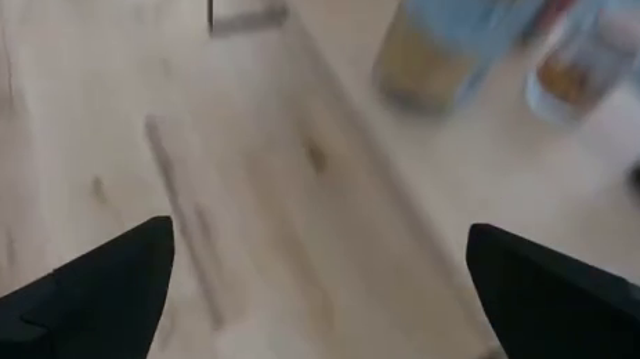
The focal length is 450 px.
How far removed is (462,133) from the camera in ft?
0.861

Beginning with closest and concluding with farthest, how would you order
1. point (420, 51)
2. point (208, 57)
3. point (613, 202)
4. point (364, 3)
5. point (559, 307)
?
point (559, 307) < point (420, 51) < point (613, 202) < point (364, 3) < point (208, 57)

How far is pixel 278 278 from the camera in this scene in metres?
0.346

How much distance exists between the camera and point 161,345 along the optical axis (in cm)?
30.2

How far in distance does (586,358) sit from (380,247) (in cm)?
30.4

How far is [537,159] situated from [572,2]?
11.3 centimetres

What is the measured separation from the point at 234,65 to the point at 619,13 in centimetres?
32.2

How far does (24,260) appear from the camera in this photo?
1.016 ft

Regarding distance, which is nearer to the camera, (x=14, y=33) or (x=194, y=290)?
(x=194, y=290)

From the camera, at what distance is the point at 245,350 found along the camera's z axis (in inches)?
12.36

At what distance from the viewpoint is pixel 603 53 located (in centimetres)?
24.7

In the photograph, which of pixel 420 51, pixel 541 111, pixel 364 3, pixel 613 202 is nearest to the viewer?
pixel 420 51

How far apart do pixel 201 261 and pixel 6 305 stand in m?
0.286

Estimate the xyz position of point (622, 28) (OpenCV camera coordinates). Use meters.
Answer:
(0.157, -0.079, 0.243)

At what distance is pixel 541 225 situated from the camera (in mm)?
239

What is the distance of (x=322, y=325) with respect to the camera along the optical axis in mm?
335

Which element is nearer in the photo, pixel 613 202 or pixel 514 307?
pixel 514 307

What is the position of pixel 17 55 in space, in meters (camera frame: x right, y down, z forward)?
(-0.292, -0.119, 0.401)

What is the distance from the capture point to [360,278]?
0.361 metres

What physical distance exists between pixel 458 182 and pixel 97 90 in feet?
1.095

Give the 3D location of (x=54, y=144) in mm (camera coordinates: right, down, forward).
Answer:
(-227, -30, 363)

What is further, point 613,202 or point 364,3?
point 364,3

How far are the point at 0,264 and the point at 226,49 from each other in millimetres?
287
